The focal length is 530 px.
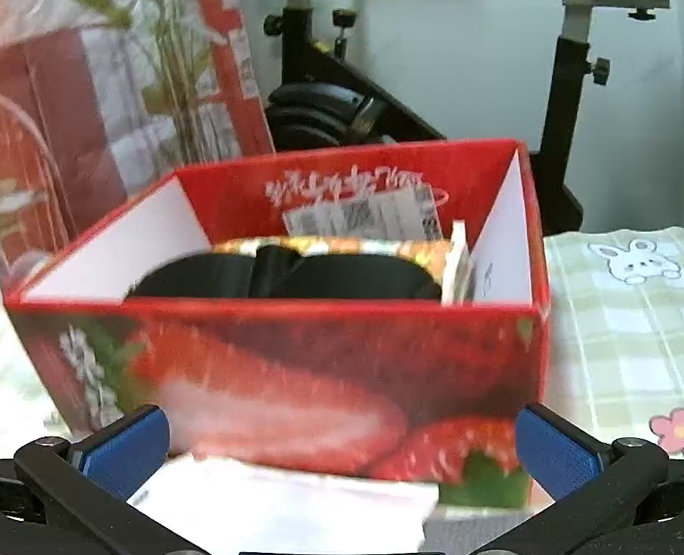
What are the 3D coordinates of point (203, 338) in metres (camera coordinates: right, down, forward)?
(-0.065, 0.028, 0.243)

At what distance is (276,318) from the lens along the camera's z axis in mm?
224

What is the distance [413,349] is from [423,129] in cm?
95.0

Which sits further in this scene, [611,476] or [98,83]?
[98,83]

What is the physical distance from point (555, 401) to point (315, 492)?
0.165 metres

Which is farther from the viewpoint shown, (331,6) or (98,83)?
(331,6)

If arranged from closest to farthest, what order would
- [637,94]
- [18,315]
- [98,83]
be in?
1. [18,315]
2. [98,83]
3. [637,94]

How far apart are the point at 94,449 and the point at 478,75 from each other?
1317 mm

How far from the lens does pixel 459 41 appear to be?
3.973 ft

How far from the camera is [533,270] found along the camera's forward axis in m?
0.222

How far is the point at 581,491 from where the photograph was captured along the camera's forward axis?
7.1 centimetres

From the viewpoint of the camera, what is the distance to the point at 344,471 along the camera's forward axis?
10.51 inches

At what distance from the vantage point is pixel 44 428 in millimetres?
374

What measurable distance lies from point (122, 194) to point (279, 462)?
683mm

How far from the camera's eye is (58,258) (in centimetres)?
33.8

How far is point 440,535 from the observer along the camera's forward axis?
216 mm

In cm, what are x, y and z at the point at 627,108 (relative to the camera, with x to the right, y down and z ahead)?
(68.9, -41.1, 110.7)

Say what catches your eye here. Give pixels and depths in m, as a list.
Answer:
- matt black cloth eye mask (282, 277): 0.342 m
